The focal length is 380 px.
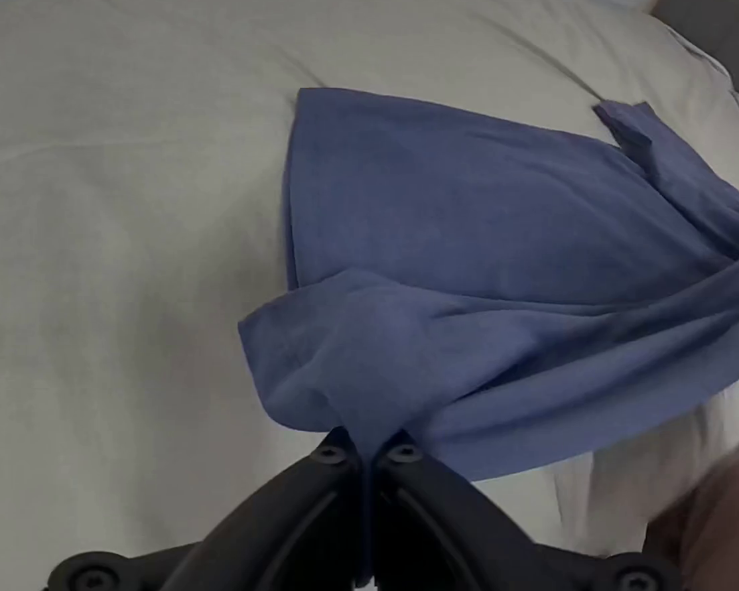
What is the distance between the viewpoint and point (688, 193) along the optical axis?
0.354 metres

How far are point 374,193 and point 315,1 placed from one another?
0.361 m

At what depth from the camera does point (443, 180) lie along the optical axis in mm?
290

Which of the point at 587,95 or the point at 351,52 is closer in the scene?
the point at 351,52

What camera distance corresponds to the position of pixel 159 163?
0.270 metres

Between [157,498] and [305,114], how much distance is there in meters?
0.318

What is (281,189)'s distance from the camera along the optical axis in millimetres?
280

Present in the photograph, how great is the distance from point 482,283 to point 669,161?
0.376 metres

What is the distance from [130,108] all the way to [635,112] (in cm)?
64.6

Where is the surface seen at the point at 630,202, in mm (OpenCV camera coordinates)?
(270, -90, 328)

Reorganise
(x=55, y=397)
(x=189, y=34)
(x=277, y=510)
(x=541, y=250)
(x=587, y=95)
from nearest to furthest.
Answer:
(x=277, y=510) < (x=55, y=397) < (x=541, y=250) < (x=189, y=34) < (x=587, y=95)

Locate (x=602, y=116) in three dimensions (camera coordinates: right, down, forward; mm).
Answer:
(317, -233, 414)

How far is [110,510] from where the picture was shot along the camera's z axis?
175mm

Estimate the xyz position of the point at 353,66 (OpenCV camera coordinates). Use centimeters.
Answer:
(-1.6, -24.4, 35.9)

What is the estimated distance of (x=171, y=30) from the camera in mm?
345

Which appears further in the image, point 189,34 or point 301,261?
point 189,34

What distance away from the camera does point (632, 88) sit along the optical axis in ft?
1.591

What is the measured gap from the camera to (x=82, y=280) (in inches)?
8.75

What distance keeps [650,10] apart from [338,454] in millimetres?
1591

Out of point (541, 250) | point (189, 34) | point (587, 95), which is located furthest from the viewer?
point (587, 95)

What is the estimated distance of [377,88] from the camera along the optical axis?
1.143 ft

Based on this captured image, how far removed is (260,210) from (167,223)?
7.2 centimetres

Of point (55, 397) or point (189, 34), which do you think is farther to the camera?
point (189, 34)
